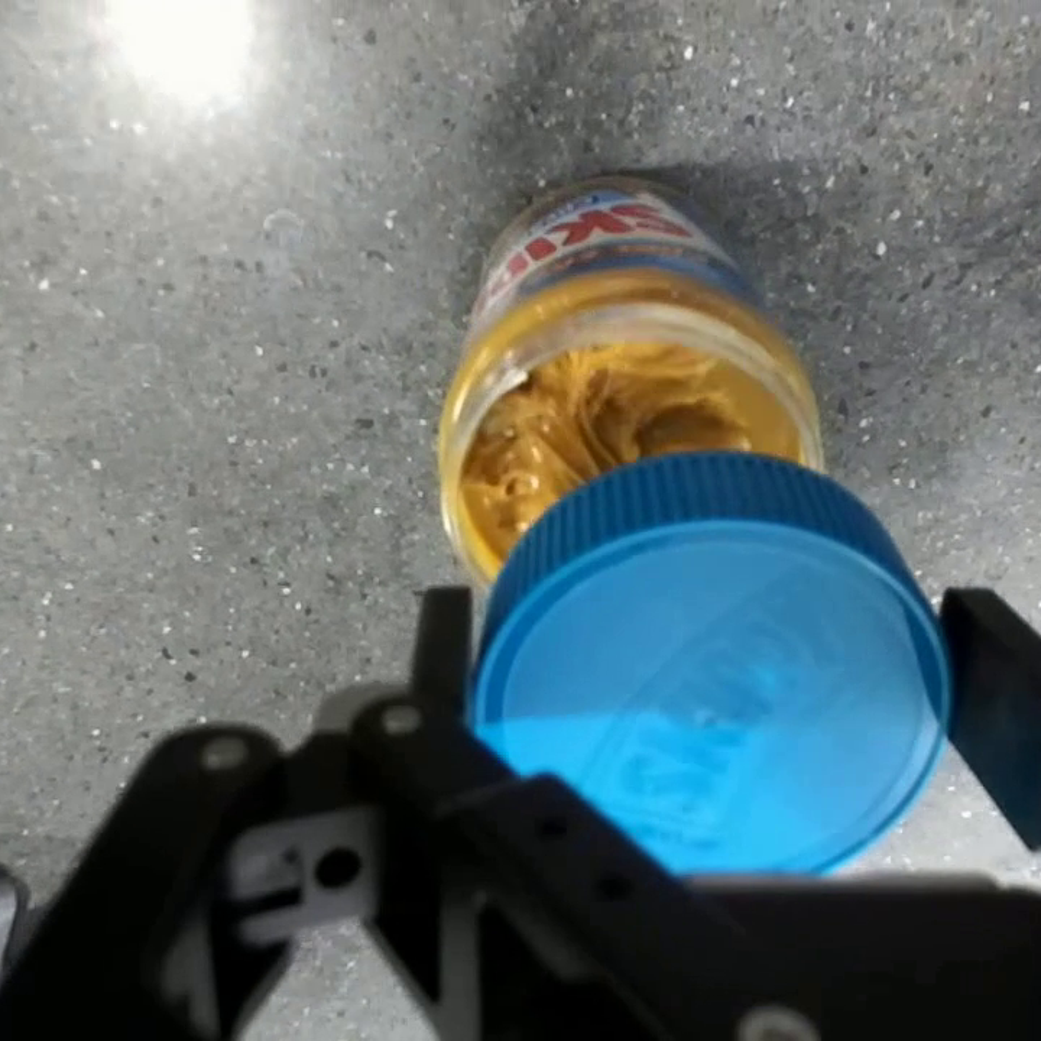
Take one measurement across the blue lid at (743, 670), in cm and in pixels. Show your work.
Physical size ~ 7.3 cm
Endpoints: (530, 532), (922, 786)
Size in pixels = sqrt((922 - 530)**2 + (786 - 532)**2) = 467 px
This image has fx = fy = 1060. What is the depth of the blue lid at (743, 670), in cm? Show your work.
Distance = focal length * physical size / size in pixels = 1060 * 7.3 / 467 = 16.6 cm
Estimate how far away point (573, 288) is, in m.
0.203
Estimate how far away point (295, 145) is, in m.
0.284
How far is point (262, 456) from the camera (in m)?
0.325
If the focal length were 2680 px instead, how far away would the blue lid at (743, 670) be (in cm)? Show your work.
Distance = focal length * physical size / size in pixels = 2680 * 7.3 / 467 = 41.9 cm
